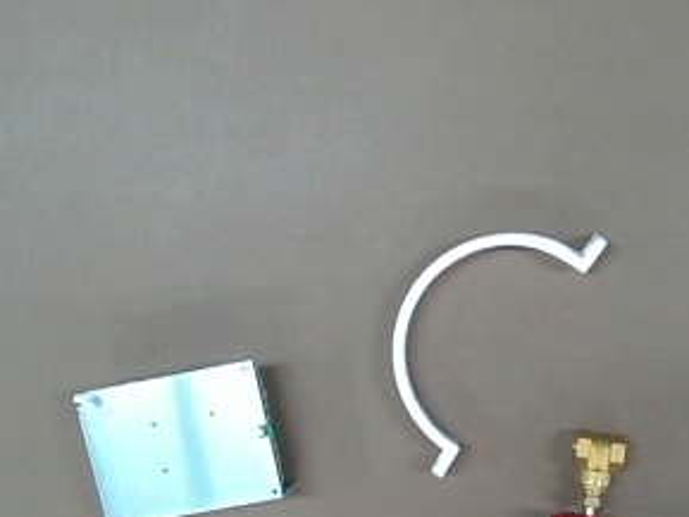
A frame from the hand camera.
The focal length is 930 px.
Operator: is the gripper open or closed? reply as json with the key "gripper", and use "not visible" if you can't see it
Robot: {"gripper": "not visible"}
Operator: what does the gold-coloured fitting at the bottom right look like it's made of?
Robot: brass or a similar metal
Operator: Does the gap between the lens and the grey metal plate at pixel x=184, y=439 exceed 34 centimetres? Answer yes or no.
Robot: Yes
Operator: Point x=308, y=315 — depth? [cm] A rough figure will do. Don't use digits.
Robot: Sixty-seven centimetres
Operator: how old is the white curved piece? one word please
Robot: unknown
